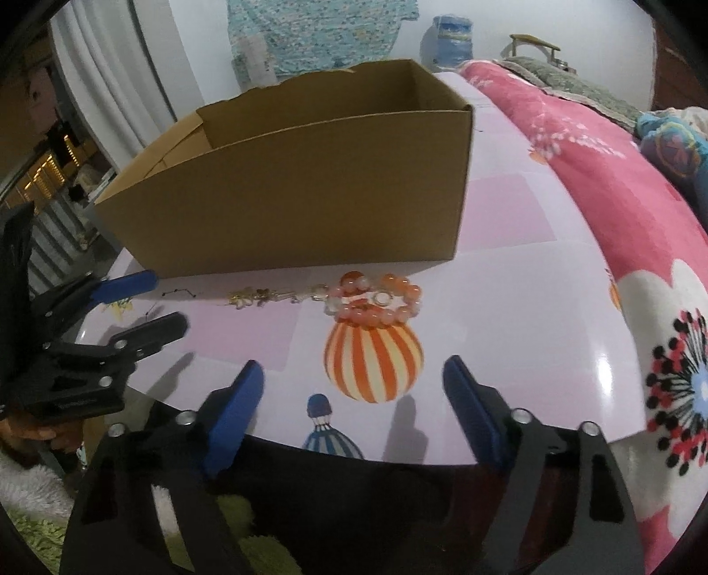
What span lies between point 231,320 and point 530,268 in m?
0.224

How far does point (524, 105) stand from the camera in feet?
1.015

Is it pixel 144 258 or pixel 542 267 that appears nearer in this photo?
pixel 542 267

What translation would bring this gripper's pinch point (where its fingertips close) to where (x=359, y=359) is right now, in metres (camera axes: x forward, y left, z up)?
(0.031, -0.004, -0.004)

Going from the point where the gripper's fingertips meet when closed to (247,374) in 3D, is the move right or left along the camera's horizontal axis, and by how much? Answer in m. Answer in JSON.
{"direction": "left", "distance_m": 0.042}

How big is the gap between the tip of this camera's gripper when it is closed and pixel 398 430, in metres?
0.046

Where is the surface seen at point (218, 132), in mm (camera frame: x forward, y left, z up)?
(301, 186, 225)

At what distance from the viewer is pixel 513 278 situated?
0.532 ft

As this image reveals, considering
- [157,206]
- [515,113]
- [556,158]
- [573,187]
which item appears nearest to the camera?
[157,206]

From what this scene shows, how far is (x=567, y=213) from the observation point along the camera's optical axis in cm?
17.5

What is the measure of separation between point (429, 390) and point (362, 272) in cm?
9.6

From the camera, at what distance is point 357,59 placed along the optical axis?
1381mm

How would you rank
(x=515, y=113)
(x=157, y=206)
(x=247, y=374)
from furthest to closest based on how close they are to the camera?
(x=515, y=113) > (x=157, y=206) > (x=247, y=374)

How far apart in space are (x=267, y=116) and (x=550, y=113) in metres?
0.436

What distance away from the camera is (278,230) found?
175 mm

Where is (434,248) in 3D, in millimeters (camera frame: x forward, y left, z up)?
(180, -58, 30)

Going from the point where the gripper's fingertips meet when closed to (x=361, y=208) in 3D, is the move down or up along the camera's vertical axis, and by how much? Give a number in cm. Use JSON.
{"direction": "up", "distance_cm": 8.6}

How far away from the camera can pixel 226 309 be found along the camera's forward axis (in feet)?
0.656

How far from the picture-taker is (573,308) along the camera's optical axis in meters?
0.131

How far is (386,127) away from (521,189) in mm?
172

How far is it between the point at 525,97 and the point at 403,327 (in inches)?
19.56

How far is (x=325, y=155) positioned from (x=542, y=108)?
17.40 inches

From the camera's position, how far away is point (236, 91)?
1.472 meters

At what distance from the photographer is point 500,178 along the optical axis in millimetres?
221

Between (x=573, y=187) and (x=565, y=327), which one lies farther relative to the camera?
(x=573, y=187)

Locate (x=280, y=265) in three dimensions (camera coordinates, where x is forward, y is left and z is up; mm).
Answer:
(210, 56, 21)

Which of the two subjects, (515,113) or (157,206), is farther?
(515,113)
